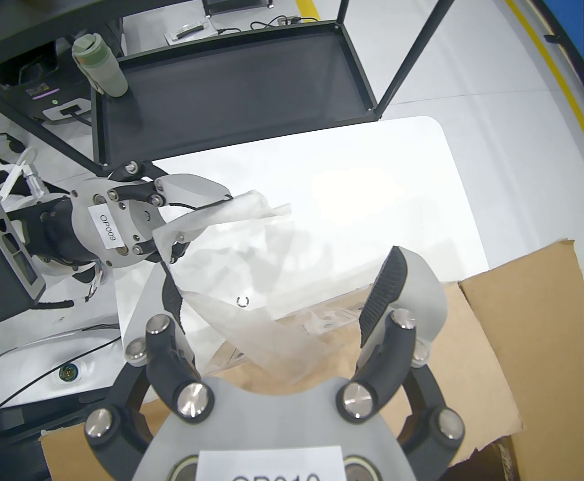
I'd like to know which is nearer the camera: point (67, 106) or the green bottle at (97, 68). The green bottle at (97, 68).
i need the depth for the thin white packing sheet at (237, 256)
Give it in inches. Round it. 13 inches.
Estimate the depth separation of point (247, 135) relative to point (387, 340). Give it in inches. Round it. 20 inches.
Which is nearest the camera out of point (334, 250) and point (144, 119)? Point (334, 250).
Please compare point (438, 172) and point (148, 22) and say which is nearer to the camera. Point (438, 172).
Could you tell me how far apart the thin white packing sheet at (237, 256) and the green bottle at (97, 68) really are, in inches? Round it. 25 inches.
